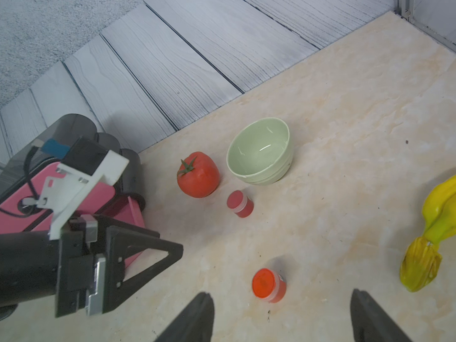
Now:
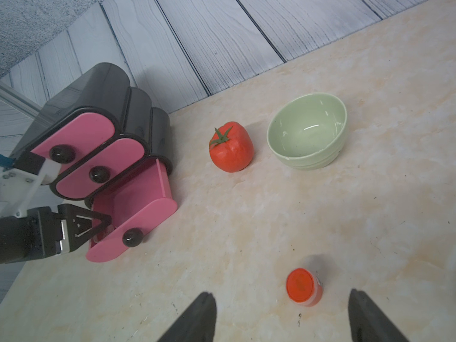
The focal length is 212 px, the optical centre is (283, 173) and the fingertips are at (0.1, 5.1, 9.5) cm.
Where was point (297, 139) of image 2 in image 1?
[255, 159]
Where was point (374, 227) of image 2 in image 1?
[324, 223]
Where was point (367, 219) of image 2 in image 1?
[318, 217]
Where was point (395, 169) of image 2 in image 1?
[336, 172]
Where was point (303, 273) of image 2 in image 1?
[265, 272]
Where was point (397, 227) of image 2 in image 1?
[341, 219]
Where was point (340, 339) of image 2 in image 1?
[303, 324]
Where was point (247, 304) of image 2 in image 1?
[223, 314]
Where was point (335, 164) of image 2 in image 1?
[289, 175]
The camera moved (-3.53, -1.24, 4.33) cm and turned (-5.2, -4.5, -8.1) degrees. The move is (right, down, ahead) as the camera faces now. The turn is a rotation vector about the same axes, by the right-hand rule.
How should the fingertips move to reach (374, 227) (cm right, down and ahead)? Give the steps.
Match in image 1: (324, 223)
Lens distortion: small
Corrected for the turn = (324, 223) rotated by (5.2, 4.5, 8.1) degrees = (334, 210)
Shift in x = 334 - 374 = -40 px
Pixels from centre = 334 - 283 = 51 px
Depth = (focal length * move right - pixels from centre * move ahead) / shift = (212 * (-3.53) - 51 * 4.33) / (-40) = (-748.36 - 220.83) / (-40) = -969.19 / (-40) = 24.2 cm
Right of the camera: about 10.5 cm
Down from the camera: about 5.8 cm
From the fingertips = (right, down, depth) - fingertips = (10.5, 5.8, 24.2) - (0.1, 5.1, 9.5) = (10.4, 0.7, 14.7) cm
Would closing now pinch that exact spot? no
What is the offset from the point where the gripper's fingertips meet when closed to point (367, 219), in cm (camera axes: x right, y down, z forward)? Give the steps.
Match in image 1: (318, 217)
Lens distortion: small
Corrected for the turn = (318, 217) rotated by (5.2, 4.5, 8.1) degrees = (329, 203)
Shift in x = 329 - 367 = -38 px
Pixels from centre = 329 - 283 = 46 px
Depth = (focal length * move right - pixels from centre * move ahead) / shift = (212 * (-3.53) - 46 * 4.33) / (-38) = (-748.36 - 199.18) / (-38) = -947.54 / (-38) = 24.9 cm
Right of the camera: about 9.9 cm
Down from the camera: about 5.0 cm
From the fingertips = (right, down, depth) - fingertips = (9.9, 5.0, 24.9) - (0.1, 5.1, 9.5) = (9.8, -0.1, 15.4) cm
Would closing now pinch that exact spot? no
